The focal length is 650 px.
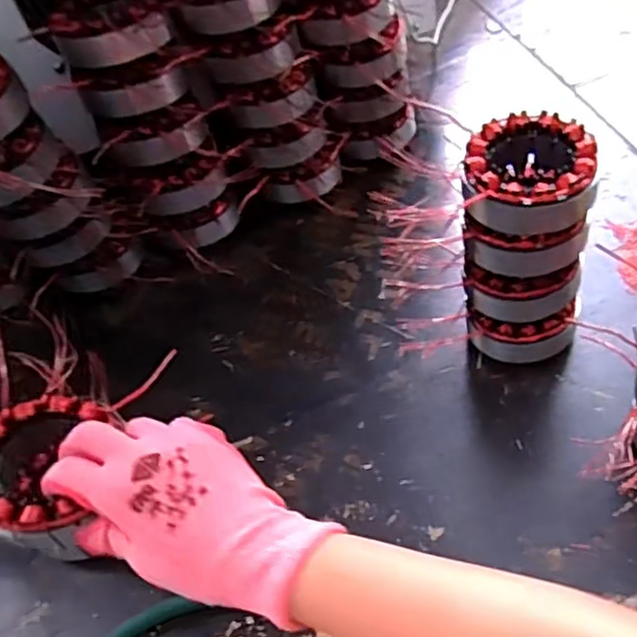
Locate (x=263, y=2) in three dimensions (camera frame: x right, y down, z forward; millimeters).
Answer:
(-34, -233, 574)

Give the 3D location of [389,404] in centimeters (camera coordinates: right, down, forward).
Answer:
(5.6, 6.8, 50.1)

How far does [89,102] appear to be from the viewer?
60.2 cm

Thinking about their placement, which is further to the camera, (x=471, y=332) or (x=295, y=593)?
(x=471, y=332)

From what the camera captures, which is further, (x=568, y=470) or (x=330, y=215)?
(x=330, y=215)

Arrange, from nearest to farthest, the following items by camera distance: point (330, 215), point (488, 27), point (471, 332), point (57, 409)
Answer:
point (57, 409) < point (471, 332) < point (330, 215) < point (488, 27)

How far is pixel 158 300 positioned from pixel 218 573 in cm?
36.8

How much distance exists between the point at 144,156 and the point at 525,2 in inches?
20.50

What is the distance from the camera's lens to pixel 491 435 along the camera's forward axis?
1.511ft

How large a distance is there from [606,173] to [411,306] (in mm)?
243

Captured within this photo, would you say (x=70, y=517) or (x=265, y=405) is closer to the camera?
(x=70, y=517)

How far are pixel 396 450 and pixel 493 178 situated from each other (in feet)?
0.649

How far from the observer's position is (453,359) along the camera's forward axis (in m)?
0.514

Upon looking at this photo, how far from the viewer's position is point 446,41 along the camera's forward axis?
32.27 inches

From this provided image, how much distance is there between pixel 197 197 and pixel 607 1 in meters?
0.562

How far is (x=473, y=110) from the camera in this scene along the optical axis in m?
0.728

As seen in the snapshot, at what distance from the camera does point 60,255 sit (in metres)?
0.616

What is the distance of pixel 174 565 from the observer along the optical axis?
313 millimetres

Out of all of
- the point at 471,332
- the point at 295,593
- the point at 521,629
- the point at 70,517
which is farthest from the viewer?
the point at 471,332

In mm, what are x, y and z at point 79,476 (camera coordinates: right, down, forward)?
(-117, 82, 343)

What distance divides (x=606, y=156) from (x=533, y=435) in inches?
13.09

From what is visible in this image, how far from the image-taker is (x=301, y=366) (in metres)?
0.550

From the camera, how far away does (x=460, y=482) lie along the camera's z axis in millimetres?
441
